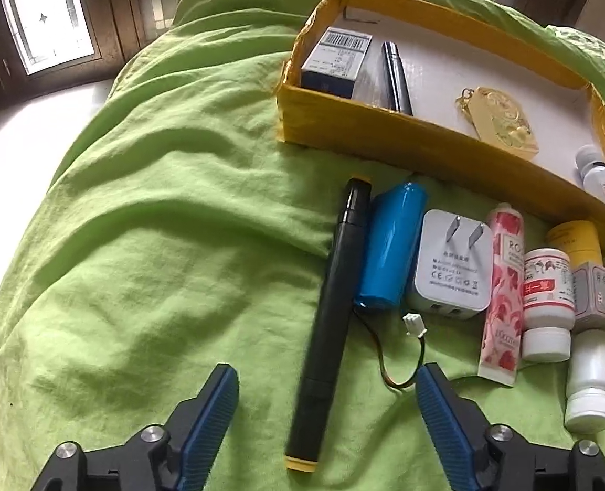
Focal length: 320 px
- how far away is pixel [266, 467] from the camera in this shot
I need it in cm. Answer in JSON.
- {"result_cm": 10.5}
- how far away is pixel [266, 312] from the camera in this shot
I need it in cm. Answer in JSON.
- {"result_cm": 13.9}
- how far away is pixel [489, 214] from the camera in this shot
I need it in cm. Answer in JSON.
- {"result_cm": 16.2}
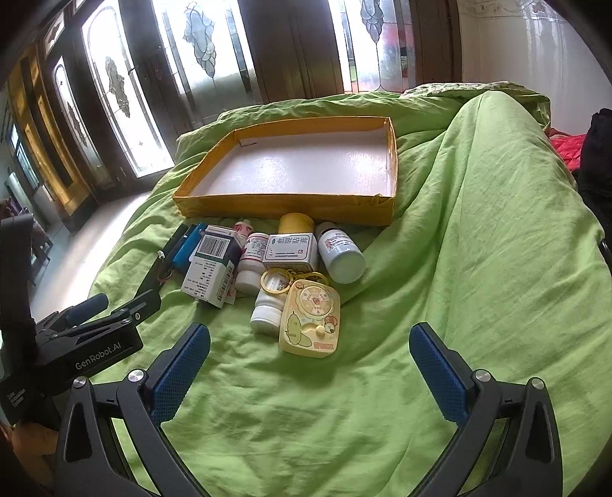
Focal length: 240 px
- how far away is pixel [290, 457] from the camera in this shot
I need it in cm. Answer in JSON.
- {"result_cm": 12.7}
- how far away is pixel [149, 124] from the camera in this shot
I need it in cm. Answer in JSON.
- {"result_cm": 112.2}
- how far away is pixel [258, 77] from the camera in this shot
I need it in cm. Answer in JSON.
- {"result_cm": 89.0}
